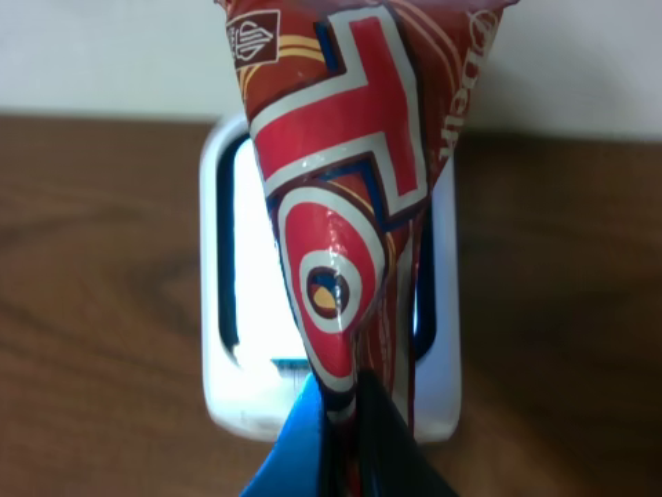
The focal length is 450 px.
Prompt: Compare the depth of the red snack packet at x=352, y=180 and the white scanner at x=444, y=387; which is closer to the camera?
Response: The red snack packet

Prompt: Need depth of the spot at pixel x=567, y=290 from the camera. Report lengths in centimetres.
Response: 21 cm

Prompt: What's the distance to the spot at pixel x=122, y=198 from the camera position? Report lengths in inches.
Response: 10 in

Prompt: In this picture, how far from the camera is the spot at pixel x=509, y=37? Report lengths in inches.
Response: 7 in

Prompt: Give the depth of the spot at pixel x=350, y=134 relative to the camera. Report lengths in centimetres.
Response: 8 cm

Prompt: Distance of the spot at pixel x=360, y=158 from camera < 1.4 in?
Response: No

